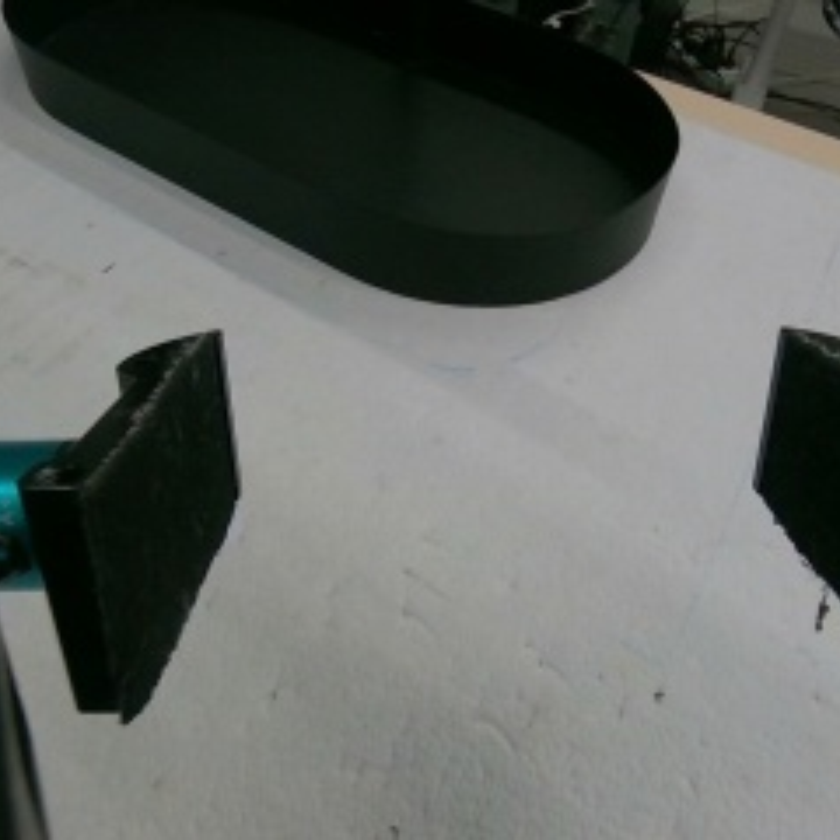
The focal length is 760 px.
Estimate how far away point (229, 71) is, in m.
0.348
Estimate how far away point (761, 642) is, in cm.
18.2
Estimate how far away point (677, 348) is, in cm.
24.8
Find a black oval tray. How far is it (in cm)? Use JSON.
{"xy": [439, 148], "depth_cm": 31.7}
